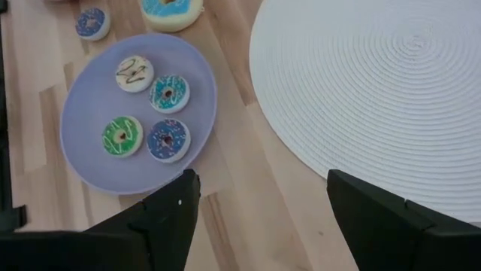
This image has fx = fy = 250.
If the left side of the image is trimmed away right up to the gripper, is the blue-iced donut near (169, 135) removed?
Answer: yes
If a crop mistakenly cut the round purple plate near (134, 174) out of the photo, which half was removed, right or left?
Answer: left
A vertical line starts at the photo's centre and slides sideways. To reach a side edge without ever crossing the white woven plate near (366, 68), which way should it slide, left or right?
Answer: left
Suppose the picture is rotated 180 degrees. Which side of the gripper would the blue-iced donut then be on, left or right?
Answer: right
